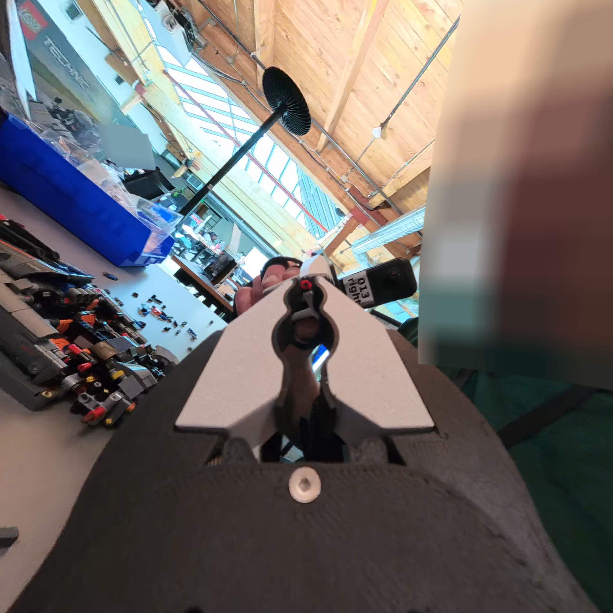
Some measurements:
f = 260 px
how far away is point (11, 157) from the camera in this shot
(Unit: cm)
45.3 centimeters

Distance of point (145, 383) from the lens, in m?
0.207 meters

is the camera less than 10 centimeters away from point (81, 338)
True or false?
false

